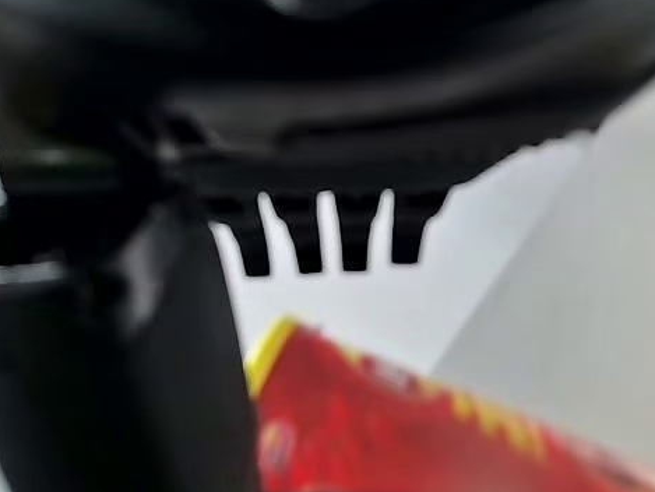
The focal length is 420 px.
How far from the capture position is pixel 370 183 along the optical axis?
0.259 ft

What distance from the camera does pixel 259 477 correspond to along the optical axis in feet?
0.279

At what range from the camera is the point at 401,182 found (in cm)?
8.0

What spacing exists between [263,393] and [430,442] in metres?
0.050

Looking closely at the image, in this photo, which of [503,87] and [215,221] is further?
[215,221]

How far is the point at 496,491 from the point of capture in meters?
0.107

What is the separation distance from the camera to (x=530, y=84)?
0.053 meters

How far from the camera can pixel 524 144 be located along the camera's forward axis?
63mm

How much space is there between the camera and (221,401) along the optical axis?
7.2cm

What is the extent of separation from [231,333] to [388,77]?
0.052 meters

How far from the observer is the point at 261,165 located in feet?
0.228

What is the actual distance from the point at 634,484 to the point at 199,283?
0.134 meters

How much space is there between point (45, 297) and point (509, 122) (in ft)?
0.200

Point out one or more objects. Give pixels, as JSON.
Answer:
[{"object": "tube", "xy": [493, 473]}]

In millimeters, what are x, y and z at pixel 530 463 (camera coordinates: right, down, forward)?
(58, 62, 114)

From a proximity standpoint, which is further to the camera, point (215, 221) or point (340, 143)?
point (215, 221)

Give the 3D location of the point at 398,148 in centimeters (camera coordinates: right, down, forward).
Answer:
(1.1, -1.5, 6.5)

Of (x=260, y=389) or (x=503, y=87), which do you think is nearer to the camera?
(x=503, y=87)
